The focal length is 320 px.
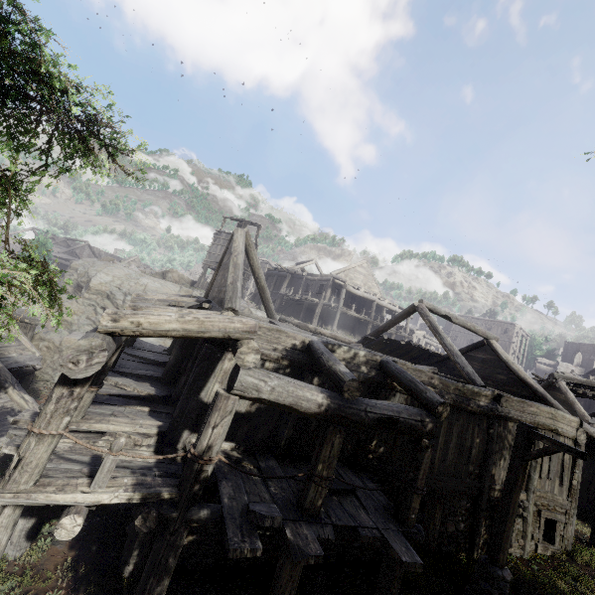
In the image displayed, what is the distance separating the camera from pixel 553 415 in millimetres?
11702

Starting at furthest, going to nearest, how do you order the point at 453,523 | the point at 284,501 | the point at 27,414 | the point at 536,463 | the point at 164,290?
the point at 164,290, the point at 536,463, the point at 453,523, the point at 27,414, the point at 284,501

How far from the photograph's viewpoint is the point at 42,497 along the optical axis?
176 inches

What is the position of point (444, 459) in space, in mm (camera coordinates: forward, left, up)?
(9850, -4555, -5013)

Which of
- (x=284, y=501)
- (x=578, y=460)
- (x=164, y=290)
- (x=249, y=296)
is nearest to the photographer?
(x=284, y=501)

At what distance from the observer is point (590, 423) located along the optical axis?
16.4 m

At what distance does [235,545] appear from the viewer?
457cm

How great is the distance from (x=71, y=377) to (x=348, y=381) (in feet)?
14.9

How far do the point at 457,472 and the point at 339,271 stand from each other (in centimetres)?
2434

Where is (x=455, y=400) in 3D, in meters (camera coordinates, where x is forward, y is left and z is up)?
(9.96, -4.96, -3.24)

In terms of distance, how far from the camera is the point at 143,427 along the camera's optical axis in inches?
283

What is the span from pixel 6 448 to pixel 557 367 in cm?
6829

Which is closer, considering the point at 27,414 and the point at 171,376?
the point at 27,414

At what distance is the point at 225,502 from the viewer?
18.1 ft

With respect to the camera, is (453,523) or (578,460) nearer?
(453,523)

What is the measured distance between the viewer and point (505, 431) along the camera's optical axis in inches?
426

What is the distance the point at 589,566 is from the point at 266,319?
14.5m

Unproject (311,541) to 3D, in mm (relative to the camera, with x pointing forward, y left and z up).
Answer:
(5253, -229, -4005)

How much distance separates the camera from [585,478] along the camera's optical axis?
1566 centimetres

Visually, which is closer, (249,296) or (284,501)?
(284,501)

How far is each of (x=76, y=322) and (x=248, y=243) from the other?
1824cm

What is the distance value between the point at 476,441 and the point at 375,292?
2689 centimetres

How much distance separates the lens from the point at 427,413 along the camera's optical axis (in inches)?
274
